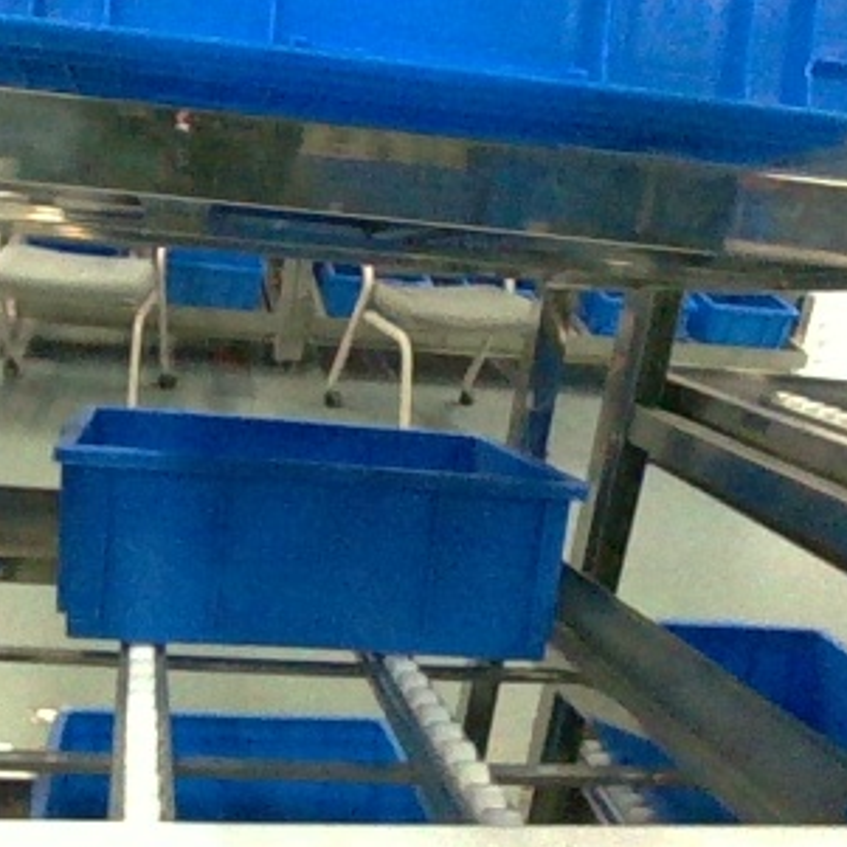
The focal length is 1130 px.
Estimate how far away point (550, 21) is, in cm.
46.3
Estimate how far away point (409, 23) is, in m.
0.455
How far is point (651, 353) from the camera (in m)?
1.217
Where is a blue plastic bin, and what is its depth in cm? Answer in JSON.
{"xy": [249, 530], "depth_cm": 99.4}
